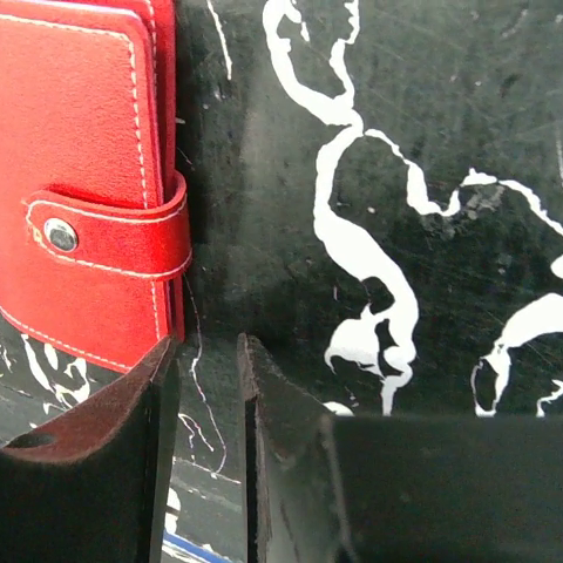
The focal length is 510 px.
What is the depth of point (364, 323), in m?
0.128
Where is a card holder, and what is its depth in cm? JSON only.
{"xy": [51, 81], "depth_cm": 11.1}
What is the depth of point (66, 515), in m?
0.053
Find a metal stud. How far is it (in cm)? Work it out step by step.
Pixel: (61, 235)
Edges: (46, 220), (74, 249)
Size in pixels = √((74 - 46)² + (249 - 220)²) = 40 px
True size ≈ 1.0 cm
Distance = focal length · true size / size in pixels = 510 · 1.0 / 40 = 12.8 cm
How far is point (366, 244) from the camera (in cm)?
11.6
